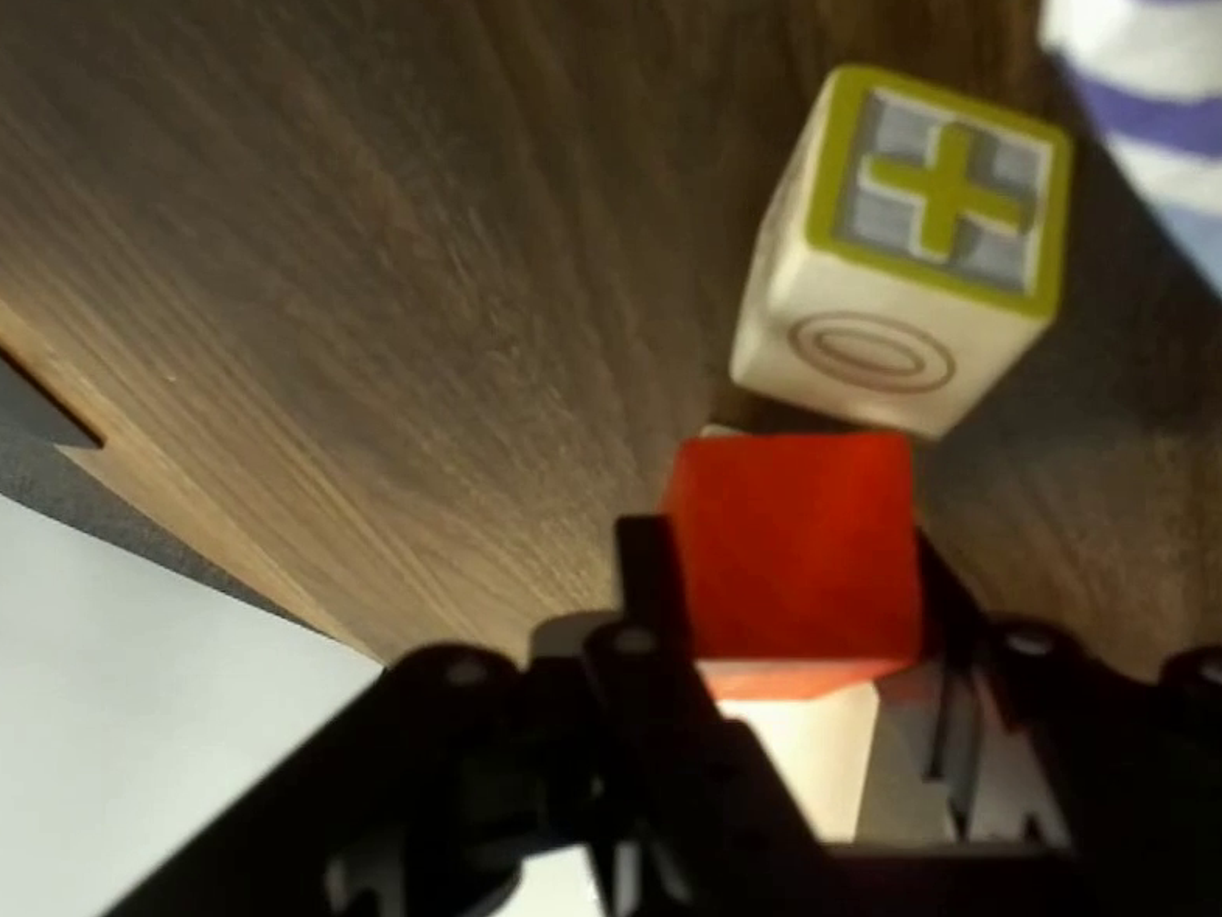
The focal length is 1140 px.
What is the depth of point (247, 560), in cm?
38.9
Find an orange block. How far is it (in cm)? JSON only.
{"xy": [787, 512], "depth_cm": 15.3}
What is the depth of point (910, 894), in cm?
9.0
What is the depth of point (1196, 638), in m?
0.239
